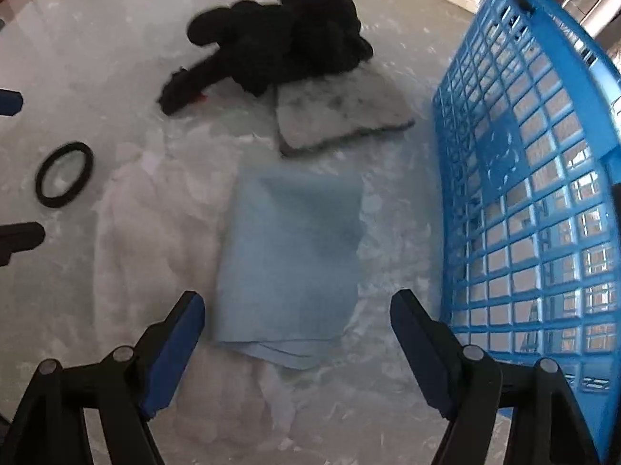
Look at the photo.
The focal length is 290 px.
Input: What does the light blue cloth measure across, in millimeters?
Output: 63
